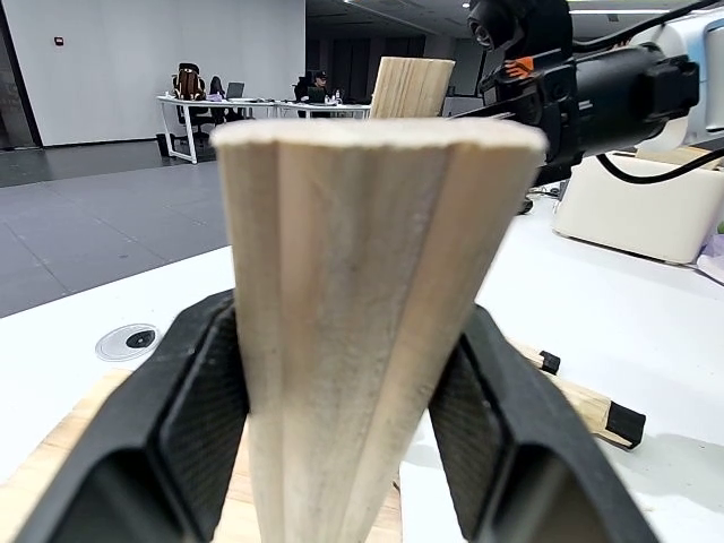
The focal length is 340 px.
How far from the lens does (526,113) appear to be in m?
0.18

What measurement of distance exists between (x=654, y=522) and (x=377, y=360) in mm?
275

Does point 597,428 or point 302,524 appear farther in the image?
point 597,428

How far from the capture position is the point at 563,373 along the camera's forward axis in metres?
0.34

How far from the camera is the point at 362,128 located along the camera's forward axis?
0.164ft

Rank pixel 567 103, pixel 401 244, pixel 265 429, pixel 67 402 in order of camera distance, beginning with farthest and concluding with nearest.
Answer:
pixel 67 402 → pixel 567 103 → pixel 265 429 → pixel 401 244

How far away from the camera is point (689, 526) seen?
0.21 m

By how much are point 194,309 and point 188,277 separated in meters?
0.40

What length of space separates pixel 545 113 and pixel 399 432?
0.573 ft

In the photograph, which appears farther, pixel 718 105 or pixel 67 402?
pixel 67 402

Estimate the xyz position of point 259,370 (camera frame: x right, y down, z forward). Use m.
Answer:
(-0.020, 0.017, 0.068)

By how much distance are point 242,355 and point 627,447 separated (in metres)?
0.32

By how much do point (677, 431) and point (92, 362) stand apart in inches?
19.40

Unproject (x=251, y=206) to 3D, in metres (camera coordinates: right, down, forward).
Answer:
(-0.017, -0.012, 0.053)

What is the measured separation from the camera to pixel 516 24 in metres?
0.18

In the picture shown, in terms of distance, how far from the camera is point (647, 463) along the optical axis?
253 mm

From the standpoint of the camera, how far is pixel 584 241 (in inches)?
28.13

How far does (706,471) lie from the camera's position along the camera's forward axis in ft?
0.82

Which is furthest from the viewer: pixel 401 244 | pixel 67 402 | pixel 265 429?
pixel 67 402

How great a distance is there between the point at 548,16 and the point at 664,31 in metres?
0.06

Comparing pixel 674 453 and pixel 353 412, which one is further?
pixel 674 453

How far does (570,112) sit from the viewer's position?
0.17 m

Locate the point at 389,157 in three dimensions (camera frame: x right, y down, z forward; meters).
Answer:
(0.004, -0.018, 0.048)
